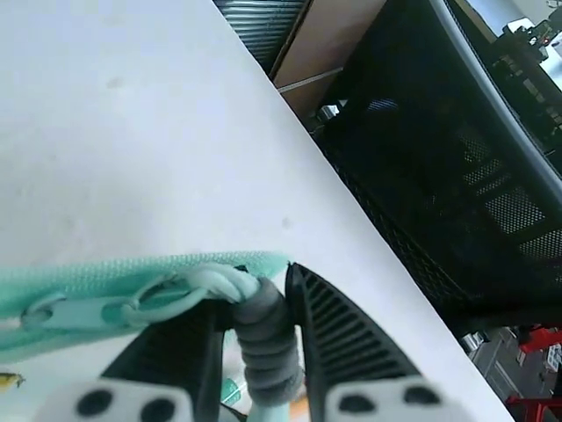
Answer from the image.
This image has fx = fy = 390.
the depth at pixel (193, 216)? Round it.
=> The camera is 15in from pixel (193, 216).
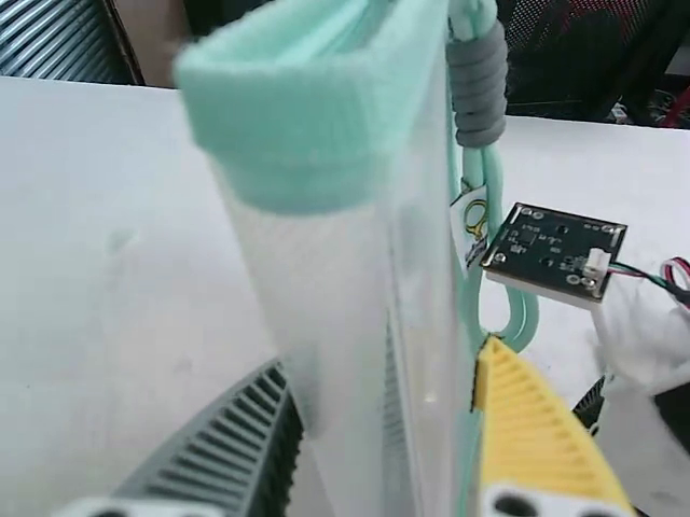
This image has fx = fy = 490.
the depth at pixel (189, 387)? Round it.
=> The camera is 10in from pixel (189, 387).
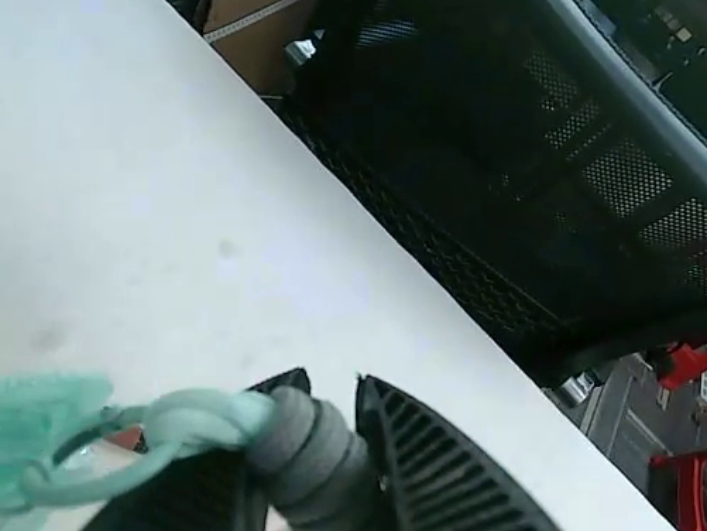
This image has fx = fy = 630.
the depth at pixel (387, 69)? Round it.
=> The camera is 26in from pixel (387, 69).
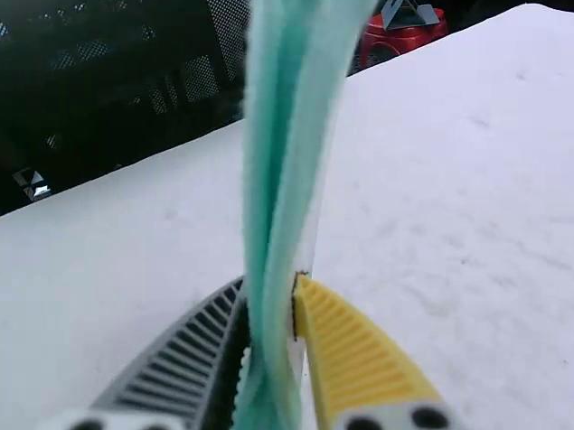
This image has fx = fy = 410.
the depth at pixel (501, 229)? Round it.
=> The camera is 12in from pixel (501, 229).
